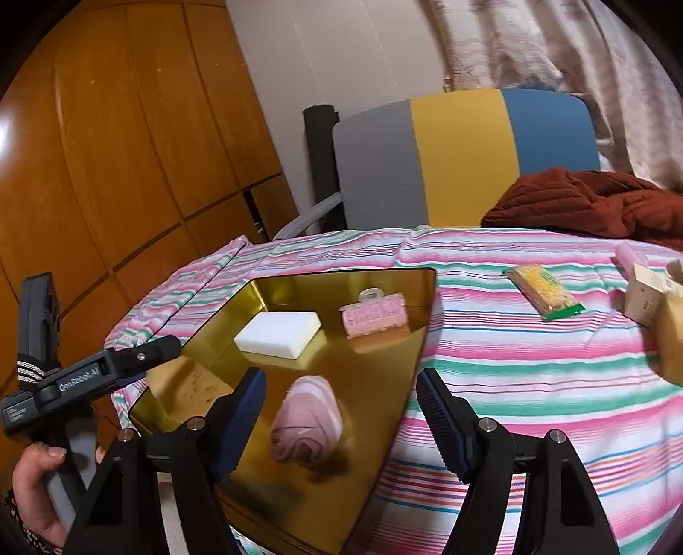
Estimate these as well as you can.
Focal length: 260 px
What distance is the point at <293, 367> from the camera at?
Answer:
27.3 centimetres
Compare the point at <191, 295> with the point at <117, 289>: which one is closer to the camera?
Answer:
the point at <191, 295>
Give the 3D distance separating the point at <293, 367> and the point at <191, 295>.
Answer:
44.6 centimetres
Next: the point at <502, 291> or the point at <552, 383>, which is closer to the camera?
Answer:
the point at <552, 383>
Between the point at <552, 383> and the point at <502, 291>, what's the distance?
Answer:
14.2 centimetres
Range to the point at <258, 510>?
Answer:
14.8 centimetres
